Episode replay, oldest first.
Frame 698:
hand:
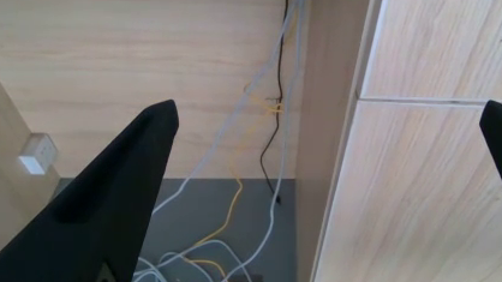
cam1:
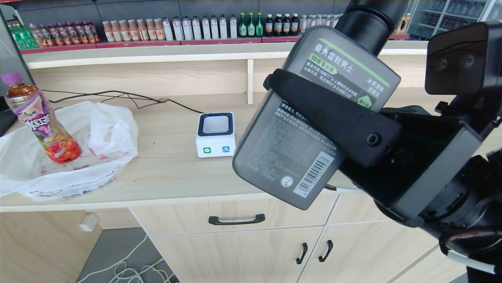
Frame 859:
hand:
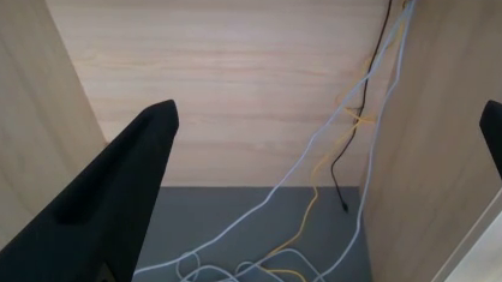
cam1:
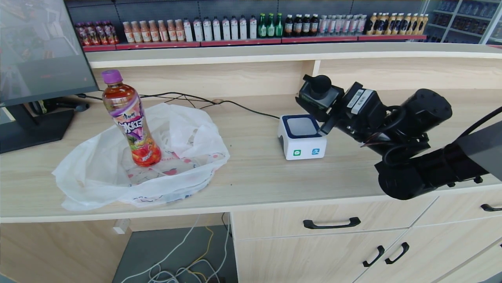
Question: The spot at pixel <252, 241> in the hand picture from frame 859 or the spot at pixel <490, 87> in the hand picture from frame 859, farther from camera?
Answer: The spot at pixel <252, 241> in the hand picture from frame 859.

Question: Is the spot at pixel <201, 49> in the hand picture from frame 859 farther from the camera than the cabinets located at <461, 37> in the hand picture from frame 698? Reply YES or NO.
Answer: YES.

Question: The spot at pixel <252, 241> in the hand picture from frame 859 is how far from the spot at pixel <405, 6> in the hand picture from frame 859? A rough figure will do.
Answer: 29 in.

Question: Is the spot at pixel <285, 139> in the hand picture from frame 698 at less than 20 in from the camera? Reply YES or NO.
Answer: NO.

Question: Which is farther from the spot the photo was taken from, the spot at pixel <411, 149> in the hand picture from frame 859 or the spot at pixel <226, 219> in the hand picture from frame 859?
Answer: The spot at pixel <226, 219> in the hand picture from frame 859.

